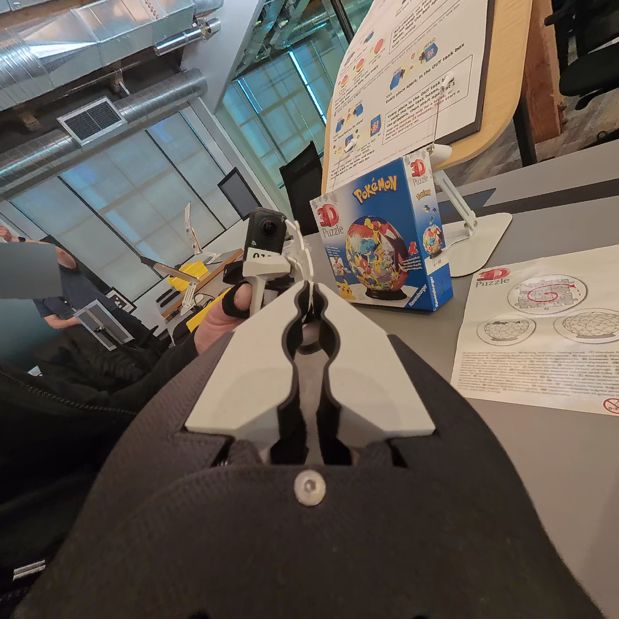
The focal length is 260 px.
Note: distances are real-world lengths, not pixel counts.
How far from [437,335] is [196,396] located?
0.32 meters

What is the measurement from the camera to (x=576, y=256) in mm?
302

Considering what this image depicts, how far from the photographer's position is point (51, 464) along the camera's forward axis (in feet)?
0.81

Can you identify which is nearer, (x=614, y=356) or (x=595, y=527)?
(x=595, y=527)

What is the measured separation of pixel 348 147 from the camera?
462 mm

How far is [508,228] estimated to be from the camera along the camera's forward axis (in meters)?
0.41

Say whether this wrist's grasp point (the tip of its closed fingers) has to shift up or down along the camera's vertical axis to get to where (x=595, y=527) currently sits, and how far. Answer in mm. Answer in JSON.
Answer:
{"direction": "down", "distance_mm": 145}

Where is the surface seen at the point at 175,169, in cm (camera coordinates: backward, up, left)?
(-477.9, 257.8, 245.9)

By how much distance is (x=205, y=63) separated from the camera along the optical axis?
12.909 ft

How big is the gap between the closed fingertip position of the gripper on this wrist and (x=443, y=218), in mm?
535

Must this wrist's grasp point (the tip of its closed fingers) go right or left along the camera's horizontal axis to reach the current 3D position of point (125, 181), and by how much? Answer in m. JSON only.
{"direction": "left", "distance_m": 3.116}

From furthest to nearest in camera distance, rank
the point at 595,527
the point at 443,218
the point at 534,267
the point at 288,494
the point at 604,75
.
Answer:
the point at 604,75, the point at 443,218, the point at 534,267, the point at 595,527, the point at 288,494

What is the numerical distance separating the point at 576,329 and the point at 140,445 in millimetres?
337

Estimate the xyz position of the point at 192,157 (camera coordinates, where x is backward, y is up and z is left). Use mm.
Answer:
(-4895, 2865, 2197)

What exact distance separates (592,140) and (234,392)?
275.8cm

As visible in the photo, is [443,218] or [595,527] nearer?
[595,527]

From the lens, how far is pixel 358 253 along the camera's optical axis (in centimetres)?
41.2

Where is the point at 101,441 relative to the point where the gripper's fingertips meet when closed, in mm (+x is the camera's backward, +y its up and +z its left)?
(-138, -163, 233)

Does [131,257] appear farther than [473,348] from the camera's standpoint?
Yes

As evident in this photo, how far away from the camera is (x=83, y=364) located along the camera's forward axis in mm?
1738

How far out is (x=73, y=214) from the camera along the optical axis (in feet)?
13.48

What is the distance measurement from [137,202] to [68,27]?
244.6 centimetres

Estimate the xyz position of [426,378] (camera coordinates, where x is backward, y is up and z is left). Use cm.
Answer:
(-7.8, -2.1, -3.5)

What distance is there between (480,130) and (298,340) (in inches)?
13.37

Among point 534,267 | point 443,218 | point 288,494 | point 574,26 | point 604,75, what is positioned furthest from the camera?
point 574,26

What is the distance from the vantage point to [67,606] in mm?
37

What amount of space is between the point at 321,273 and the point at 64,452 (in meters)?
0.60
